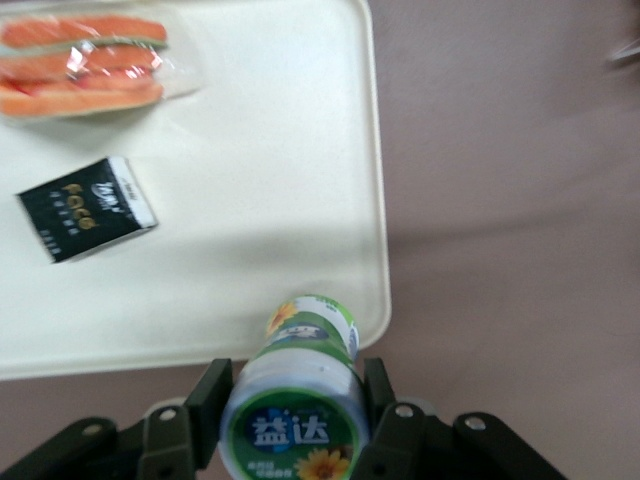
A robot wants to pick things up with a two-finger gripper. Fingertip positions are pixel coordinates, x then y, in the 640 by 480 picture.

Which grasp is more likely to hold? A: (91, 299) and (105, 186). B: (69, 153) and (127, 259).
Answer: B

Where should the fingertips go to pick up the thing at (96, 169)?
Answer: [[72, 160], [120, 255]]

